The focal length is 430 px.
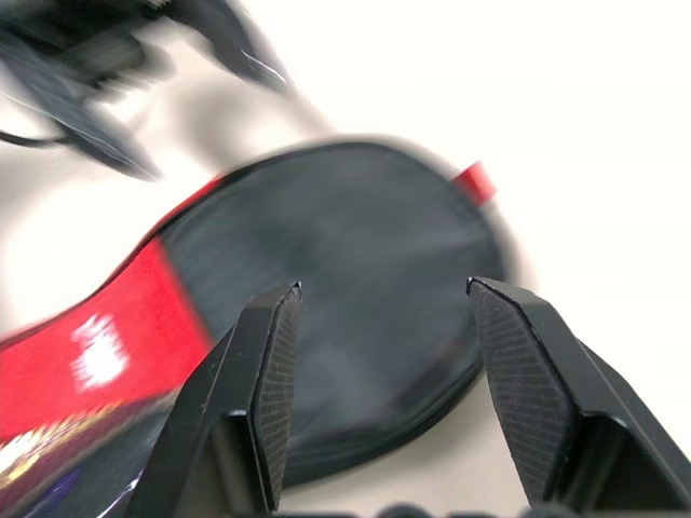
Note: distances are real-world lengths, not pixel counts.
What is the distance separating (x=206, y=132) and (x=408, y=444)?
224mm

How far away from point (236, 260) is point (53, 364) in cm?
10.0

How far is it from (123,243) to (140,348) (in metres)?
0.07

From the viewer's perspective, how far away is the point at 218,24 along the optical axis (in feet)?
0.60

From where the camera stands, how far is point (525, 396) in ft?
0.24

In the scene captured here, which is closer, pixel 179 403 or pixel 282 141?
pixel 179 403

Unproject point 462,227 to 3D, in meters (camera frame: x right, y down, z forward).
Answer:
(0.066, -0.017, 0.232)

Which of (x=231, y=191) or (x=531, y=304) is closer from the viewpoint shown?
(x=531, y=304)

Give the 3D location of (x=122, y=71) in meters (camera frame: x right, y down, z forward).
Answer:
(-0.099, -0.085, 0.191)

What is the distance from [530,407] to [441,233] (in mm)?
164

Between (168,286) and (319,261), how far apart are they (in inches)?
3.12

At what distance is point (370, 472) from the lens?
181 mm

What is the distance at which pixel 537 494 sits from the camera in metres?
0.07

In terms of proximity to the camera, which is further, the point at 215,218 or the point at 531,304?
the point at 215,218

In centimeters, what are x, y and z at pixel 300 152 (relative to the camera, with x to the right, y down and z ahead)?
(-2.5, -6.6, 26.3)

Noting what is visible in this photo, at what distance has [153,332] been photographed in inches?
8.24

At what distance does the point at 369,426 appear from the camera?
0.607 ft

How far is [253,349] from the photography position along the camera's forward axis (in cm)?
7.2

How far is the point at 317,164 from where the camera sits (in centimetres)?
25.9

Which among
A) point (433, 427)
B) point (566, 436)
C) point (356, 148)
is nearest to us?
point (566, 436)

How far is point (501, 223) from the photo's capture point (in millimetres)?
235

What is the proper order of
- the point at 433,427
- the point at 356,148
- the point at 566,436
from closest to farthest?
1. the point at 566,436
2. the point at 433,427
3. the point at 356,148

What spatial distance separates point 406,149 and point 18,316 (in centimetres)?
23.7
